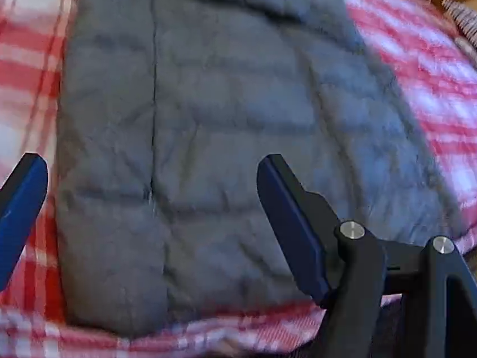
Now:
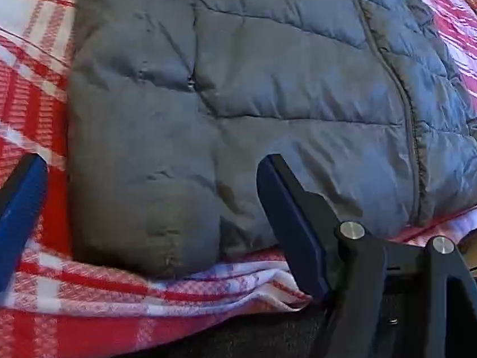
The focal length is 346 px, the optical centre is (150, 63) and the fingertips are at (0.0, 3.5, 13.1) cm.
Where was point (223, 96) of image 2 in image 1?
[175, 203]
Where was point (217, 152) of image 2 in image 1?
[168, 247]
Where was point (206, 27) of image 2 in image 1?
[162, 144]
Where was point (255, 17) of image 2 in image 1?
[206, 125]
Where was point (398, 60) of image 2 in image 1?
[346, 138]
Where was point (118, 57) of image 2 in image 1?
[90, 185]
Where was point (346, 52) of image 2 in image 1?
[290, 145]
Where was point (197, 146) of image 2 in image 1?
[152, 245]
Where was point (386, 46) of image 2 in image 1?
[336, 125]
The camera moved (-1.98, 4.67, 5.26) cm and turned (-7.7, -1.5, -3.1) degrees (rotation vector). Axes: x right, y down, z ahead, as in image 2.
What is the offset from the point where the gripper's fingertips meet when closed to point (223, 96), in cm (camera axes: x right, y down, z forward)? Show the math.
In image 1: (175, 203)
Lens distortion: too large to triangulate
Depth by eye ~ 16.9 cm
Right of the camera = (x - centre x) * depth / focal length = (223 - 150) * 16.9 / 346 = 3.6 cm
Down from the camera = (y - centre y) * depth / focal length = (96 - 63) * 16.9 / 346 = 1.6 cm
From the fingertips = (right, down, depth) - fingertips = (3.6, 1.6, 16.9) - (0.0, 3.5, 13.1) = (3.6, -1.9, 3.8) cm
Between the fingers? no
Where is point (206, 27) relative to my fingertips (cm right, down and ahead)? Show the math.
In image 1: (162, 144)
Lens distortion: small
With the camera's turn undone = (162, 144) rotated by (7.7, 1.5, 3.1) degrees = (168, 97)
Parallax in y = 97 - 27 = 70 px
Pixels from centre = 97 - 63 = 34 px
Depth = (focal length * move down - pixels from centre * move ahead) / parallax = (346 * 4.67 - 34 * 5.26) / 70 = (1615.82 - 178.84) / 70 = 1436.98 / 70 = 20.5 cm
Right of the camera = (x - centre x) * depth / focal length = (206 - 150) * 20.5 / 346 = 3.3 cm
Down from the camera = (y - centre y) * depth / focal length = (27 - 63) * 20.5 / 346 = -2.1 cm
From the fingertips = (right, down, depth) - fingertips = (3.3, -2.1, 20.5) - (0.0, 3.5, 13.1) = (3.3, -5.6, 7.4) cm
Between the fingers? no
